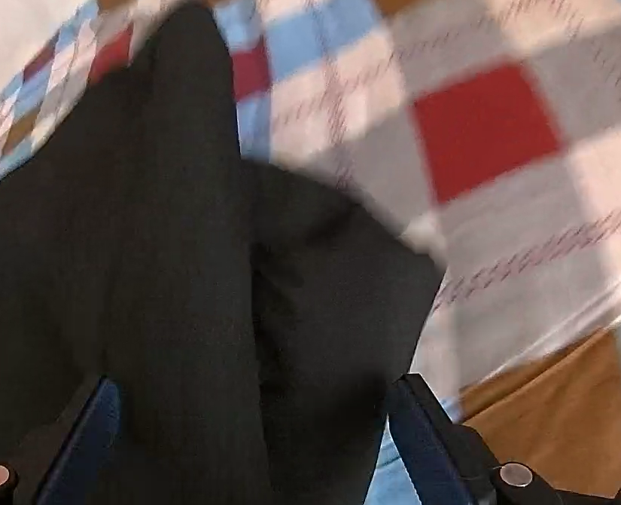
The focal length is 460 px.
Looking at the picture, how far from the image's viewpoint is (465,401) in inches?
6.60

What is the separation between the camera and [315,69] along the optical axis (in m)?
0.292

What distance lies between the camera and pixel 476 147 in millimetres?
215

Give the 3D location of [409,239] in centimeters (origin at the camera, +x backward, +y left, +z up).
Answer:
(-21.1, -4.6, 0.6)

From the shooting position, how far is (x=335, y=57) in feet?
0.948

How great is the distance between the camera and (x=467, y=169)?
0.212 m

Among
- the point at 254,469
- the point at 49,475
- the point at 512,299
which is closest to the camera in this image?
the point at 49,475

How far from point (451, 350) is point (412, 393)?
90 mm

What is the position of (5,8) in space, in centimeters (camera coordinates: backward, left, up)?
(-51.6, 44.0, 37.4)

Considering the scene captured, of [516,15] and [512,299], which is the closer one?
[512,299]

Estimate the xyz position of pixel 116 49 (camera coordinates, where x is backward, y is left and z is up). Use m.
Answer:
(-0.447, 0.207, 0.227)

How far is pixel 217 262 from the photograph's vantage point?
0.460ft

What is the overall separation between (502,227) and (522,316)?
0.135 feet

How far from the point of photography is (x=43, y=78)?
517 millimetres

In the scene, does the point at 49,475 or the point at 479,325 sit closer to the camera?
the point at 49,475

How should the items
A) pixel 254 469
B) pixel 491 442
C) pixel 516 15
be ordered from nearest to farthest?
pixel 254 469 < pixel 491 442 < pixel 516 15

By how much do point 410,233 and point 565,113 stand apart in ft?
0.333

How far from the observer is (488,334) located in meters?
0.176

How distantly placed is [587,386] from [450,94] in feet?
0.530

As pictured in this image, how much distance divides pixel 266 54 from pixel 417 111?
0.141 metres

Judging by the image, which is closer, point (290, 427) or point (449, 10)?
point (290, 427)

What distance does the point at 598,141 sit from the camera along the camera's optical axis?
185 millimetres

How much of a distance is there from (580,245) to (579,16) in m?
0.146
